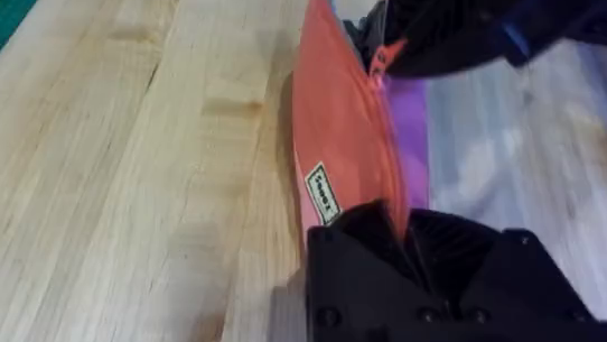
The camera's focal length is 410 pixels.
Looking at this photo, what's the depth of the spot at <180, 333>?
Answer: It's about 0.238 metres away.
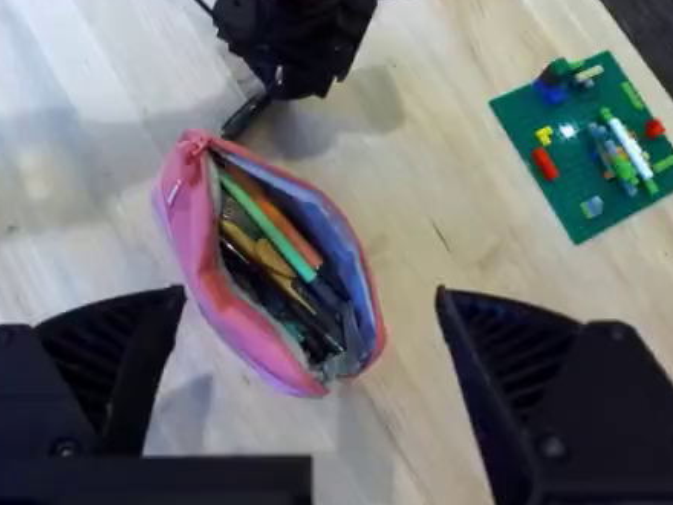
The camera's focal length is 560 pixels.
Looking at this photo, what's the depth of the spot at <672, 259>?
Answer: It's about 0.559 metres away.
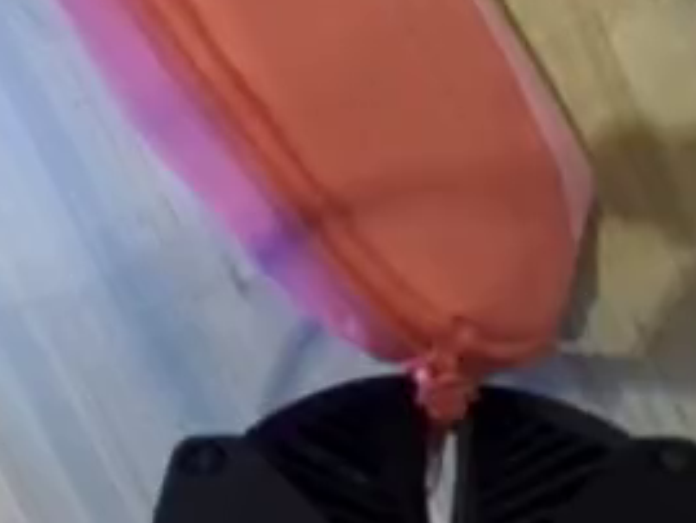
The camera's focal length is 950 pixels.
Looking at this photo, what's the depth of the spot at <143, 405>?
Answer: It's about 0.292 metres away.
